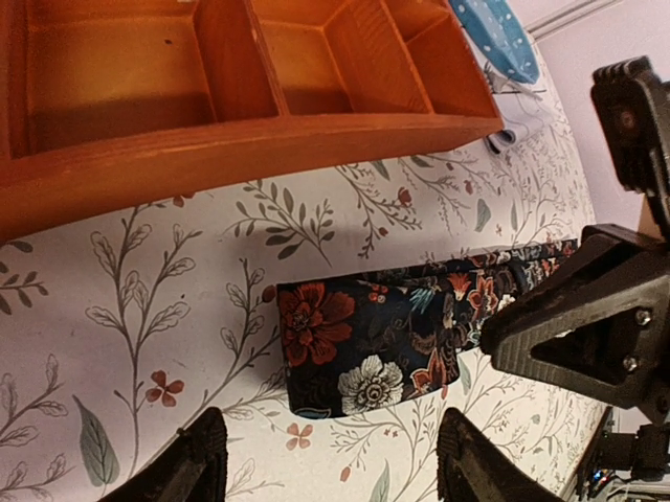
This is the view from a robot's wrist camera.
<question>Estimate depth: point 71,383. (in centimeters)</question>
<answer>Depth: 9.5 centimeters.</answer>
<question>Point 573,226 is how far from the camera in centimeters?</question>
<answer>Close to 41.6 centimeters.</answer>
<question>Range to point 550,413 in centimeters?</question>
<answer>Around 29.6 centimeters.</answer>
